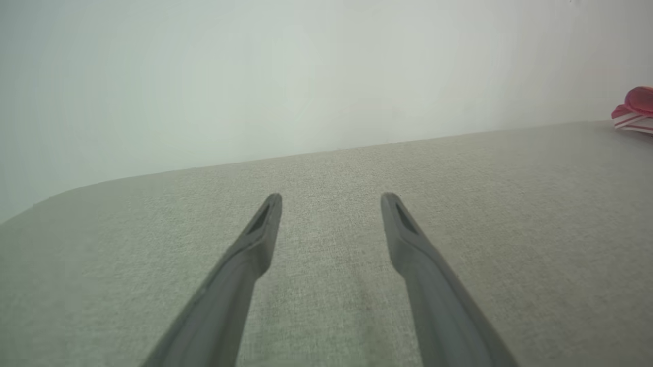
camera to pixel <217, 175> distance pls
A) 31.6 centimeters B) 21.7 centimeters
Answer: A) 31.6 centimeters
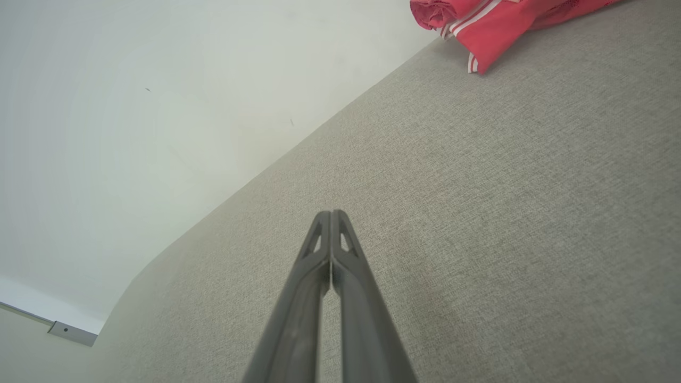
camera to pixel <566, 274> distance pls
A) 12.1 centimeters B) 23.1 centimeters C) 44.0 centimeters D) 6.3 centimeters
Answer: A) 12.1 centimeters
